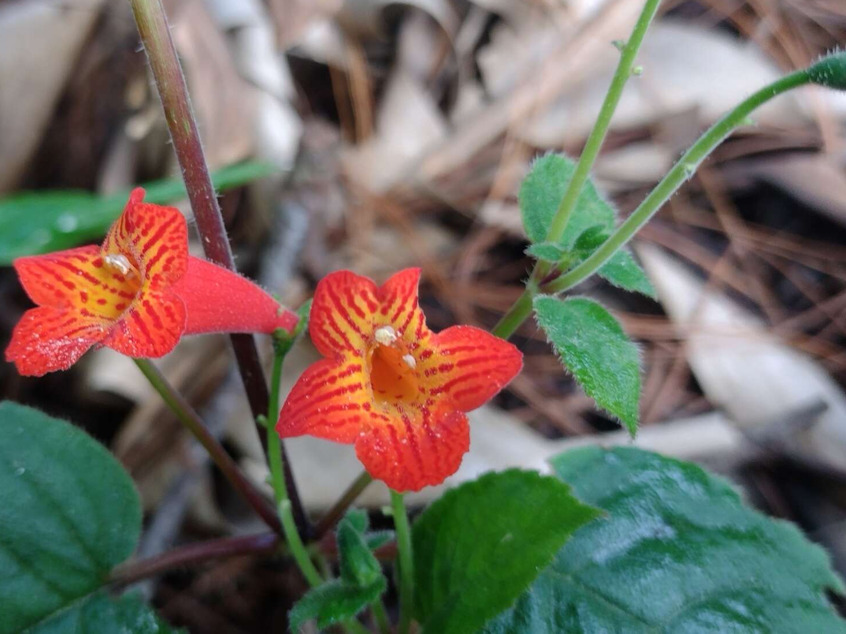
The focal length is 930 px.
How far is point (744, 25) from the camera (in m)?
0.253
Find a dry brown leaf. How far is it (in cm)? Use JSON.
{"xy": [760, 372], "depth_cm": 19.3}
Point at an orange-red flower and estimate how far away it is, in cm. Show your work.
Pixel: (132, 295)
Endpoints: (21, 319), (259, 287)
Apparent size = √((259 − 21)² + (319 − 287)²) = 240 px
Actual size ≈ 2.6 cm
Distance from the camera = focal length × actual size / apparent size = 930 × 2.6 / 240 = 10.1 cm
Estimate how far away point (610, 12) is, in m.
0.246
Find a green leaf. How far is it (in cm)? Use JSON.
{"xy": [681, 561], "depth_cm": 11.2}
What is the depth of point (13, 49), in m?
0.238
